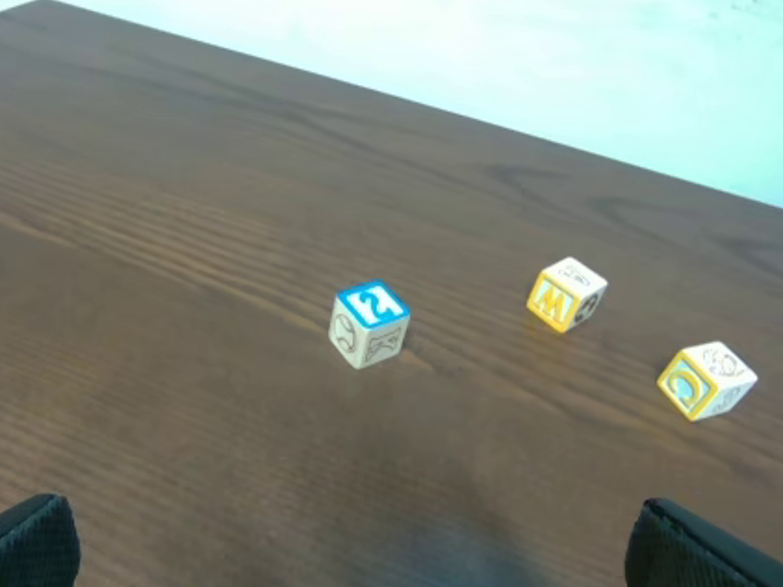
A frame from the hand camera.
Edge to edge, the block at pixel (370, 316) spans 4 centimetres.
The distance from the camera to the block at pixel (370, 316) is 30 centimetres.
